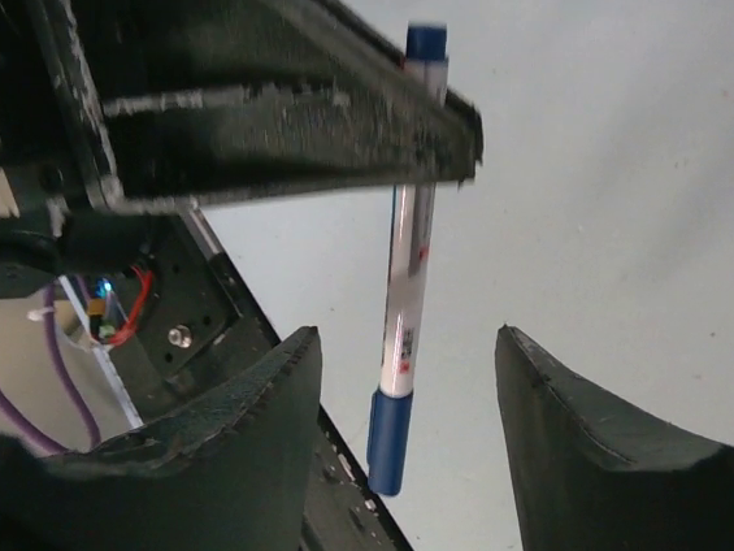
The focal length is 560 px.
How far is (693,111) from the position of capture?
23.5 cm

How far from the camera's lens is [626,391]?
0.249 metres

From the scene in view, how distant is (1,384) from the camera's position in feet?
1.494

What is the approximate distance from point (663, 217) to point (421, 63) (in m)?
0.173

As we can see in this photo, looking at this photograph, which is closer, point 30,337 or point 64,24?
point 64,24

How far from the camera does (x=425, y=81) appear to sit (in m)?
0.121

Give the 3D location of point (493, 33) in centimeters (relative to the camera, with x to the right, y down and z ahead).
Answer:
(6.4, -12.2, 27.7)

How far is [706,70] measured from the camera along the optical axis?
0.233 m

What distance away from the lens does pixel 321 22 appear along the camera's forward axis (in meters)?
0.119

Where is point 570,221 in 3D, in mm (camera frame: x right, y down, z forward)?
(98, -26, 260)

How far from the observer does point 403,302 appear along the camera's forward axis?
5.64 inches

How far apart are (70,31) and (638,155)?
225 millimetres

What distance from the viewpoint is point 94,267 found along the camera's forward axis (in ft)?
1.108

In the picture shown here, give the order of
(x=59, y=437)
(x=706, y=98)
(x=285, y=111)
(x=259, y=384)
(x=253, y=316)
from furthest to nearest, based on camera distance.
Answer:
(x=59, y=437)
(x=253, y=316)
(x=706, y=98)
(x=285, y=111)
(x=259, y=384)

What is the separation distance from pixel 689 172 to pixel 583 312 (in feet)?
0.256

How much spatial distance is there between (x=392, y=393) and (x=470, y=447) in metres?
0.153

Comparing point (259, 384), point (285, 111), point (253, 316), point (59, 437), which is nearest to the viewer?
point (259, 384)

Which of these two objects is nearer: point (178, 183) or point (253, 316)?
point (178, 183)

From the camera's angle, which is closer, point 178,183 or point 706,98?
point 178,183

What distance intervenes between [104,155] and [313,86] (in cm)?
4.9

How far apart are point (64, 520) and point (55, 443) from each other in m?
0.407

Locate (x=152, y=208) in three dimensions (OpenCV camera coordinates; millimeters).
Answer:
(-50, -16, 135)

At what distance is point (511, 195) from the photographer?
274 mm
